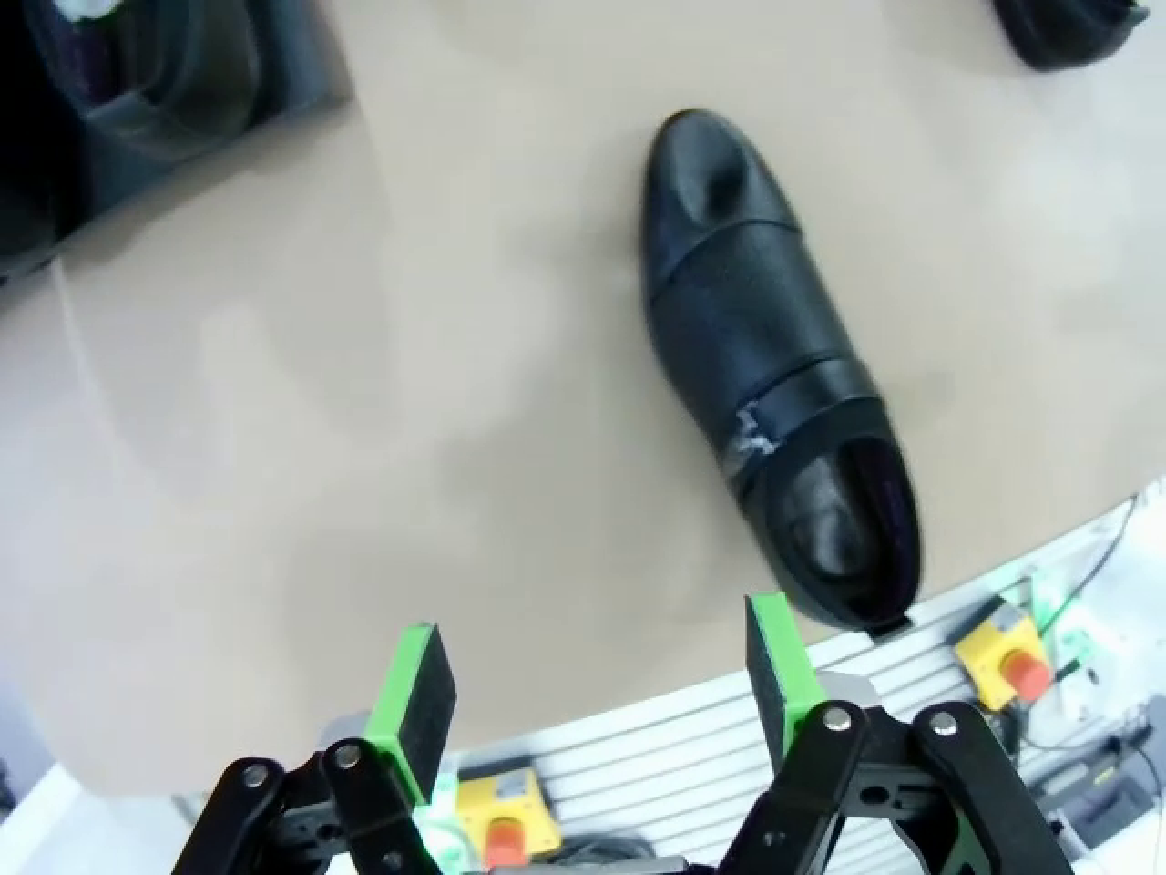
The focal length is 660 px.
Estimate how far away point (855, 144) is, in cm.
32.9
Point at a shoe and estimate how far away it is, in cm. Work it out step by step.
Location: (758, 360)
Endpoints: (693, 415), (848, 341)
Apparent size = √((848 − 693)² + (415 − 341)²) = 172 px
Actual size ≈ 8.2 cm
Distance from the camera = focal length × actual size / apparent size = 660 × 8.2 / 172 = 31.5 cm
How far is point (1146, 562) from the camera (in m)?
0.494
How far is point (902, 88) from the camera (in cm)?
32.2
